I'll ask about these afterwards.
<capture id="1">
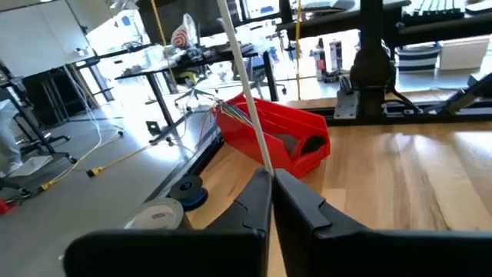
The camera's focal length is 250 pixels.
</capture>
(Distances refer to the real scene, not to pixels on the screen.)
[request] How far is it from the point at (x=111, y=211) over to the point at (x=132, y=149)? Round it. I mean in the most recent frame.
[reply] Approx. 1.0 metres
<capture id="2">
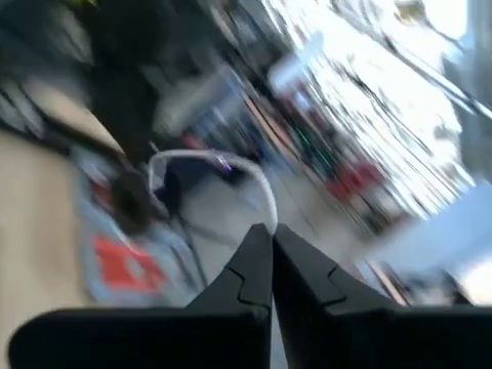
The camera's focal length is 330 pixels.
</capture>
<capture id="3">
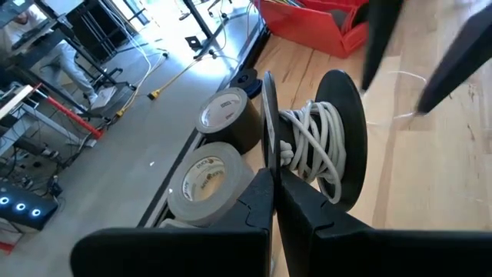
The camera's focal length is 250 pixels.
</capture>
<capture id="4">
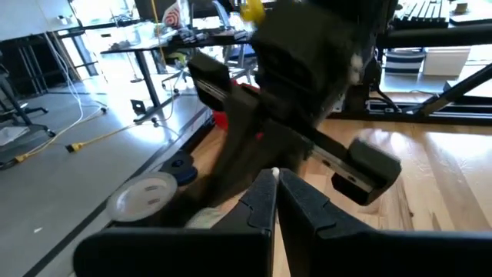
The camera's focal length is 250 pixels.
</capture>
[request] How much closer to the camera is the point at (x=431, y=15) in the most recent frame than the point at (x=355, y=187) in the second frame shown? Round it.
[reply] 3.1 metres
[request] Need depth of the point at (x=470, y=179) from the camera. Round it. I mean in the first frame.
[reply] Approx. 0.3 metres
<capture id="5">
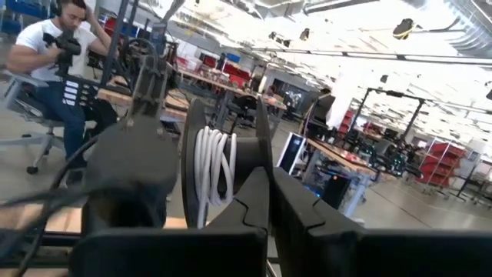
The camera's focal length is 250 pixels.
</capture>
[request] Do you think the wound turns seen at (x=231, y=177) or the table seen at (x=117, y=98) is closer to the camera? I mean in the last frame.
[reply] The wound turns
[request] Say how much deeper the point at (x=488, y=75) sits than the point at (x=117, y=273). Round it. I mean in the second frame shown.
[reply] Approx. 2.9 metres
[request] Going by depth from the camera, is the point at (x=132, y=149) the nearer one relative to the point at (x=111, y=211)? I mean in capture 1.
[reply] No
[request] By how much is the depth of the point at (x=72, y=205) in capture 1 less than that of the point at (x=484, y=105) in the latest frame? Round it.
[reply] 2.5 metres
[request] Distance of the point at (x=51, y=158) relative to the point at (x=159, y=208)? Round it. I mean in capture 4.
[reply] Approx. 2.9 metres
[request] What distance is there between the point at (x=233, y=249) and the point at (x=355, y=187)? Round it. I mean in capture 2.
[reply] Approx. 1.9 metres
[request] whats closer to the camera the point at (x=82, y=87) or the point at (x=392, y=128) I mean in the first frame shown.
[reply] The point at (x=392, y=128)
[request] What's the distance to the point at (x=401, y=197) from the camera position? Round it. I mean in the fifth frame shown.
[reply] Approx. 4.7 metres
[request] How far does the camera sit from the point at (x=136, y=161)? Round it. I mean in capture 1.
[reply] Approx. 2.5 metres
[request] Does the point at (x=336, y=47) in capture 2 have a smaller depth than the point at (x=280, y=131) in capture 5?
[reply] Yes
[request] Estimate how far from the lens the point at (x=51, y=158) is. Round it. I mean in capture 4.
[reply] Approx. 2.5 metres
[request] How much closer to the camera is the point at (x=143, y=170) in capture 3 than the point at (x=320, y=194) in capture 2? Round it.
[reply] 2.0 metres
